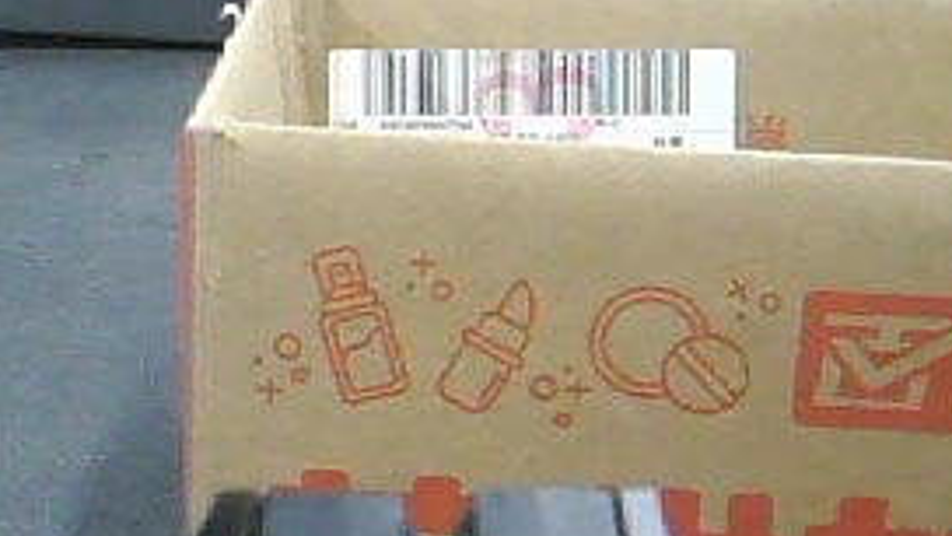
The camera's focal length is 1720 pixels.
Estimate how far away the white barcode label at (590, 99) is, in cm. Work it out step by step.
Real size ~ 9.8 cm
Endpoints: (334, 99), (736, 99)
Size in the image = 736 - 334 = 402 px
Depth = focal length * real size / size in the image = 1720 * 9.8 / 402 = 41.9 cm
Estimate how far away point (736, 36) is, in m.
0.417
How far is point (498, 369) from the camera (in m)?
0.272
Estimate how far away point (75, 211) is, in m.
0.676
